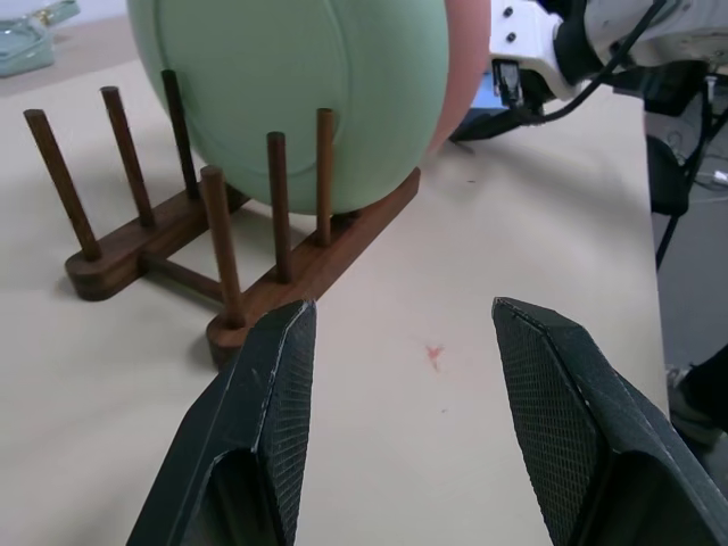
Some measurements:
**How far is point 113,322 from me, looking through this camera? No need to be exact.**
Its depth is about 22 cm.

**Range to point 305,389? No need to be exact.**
About 9 cm.

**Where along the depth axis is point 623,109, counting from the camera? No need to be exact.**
The camera is 54 cm from point 623,109.

